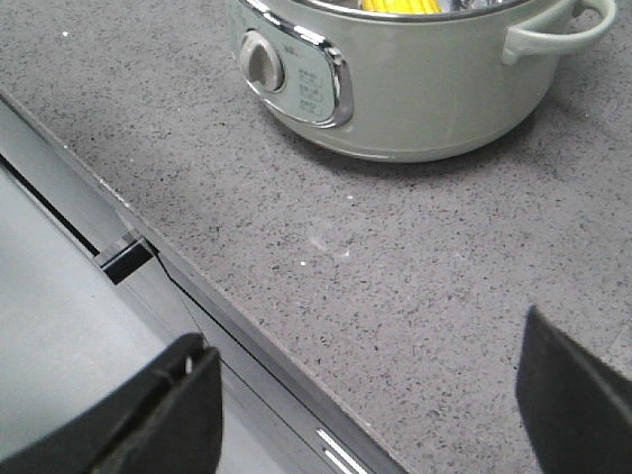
Operator: Shift needed to aim at the knob, excluding any forward motion, in cm? Number only. Count right and up as positive.
Robot: -6.5, 3.8
Operator: Shift needed to aim at the pot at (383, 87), excluding any forward motion, in cm? Number only. Use signs: + is right and up.
Robot: 1.2, 2.8
Operator: Need depth of the knob from the camera. Use cm. Number only.
Robot: 34.9
Operator: Forward gap along the approach axis between gripper tips and the pot, in cm? Number only.
Robot: 23.7
